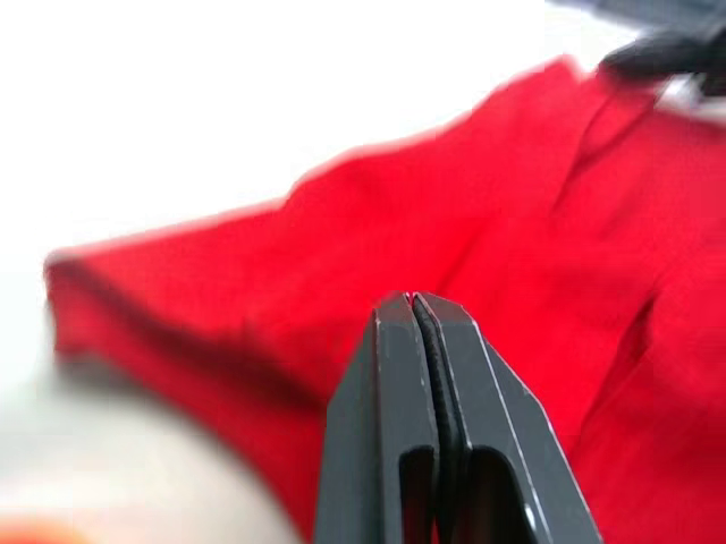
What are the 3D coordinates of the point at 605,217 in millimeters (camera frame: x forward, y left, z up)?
(198, -108, 24)

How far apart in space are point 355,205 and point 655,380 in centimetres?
11.3

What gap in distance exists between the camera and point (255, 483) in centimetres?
10.8

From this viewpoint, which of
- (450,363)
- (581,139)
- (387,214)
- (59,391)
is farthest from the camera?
(581,139)

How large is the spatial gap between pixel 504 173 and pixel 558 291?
77 millimetres

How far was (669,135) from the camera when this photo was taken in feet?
0.87

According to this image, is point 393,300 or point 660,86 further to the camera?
point 660,86

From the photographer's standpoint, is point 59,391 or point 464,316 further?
point 59,391

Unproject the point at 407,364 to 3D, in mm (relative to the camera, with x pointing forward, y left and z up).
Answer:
(66, -7, -14)

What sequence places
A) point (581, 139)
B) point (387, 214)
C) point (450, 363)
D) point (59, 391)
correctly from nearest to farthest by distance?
point (450, 363), point (59, 391), point (387, 214), point (581, 139)

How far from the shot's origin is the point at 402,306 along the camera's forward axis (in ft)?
0.26

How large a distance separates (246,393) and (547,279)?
107mm

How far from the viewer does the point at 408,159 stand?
0.666ft

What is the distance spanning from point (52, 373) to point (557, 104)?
27.9 cm

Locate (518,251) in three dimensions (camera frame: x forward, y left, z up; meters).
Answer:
(0.167, -0.058, 0.008)

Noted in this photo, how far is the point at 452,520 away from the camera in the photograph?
0.197 ft

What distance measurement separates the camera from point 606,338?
14.0 centimetres

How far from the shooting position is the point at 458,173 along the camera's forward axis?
20.3 centimetres

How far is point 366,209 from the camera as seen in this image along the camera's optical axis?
0.567ft

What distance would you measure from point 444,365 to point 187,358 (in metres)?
0.08

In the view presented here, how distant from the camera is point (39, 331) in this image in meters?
0.13

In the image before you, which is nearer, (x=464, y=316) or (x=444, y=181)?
(x=464, y=316)

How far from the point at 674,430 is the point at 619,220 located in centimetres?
10.8
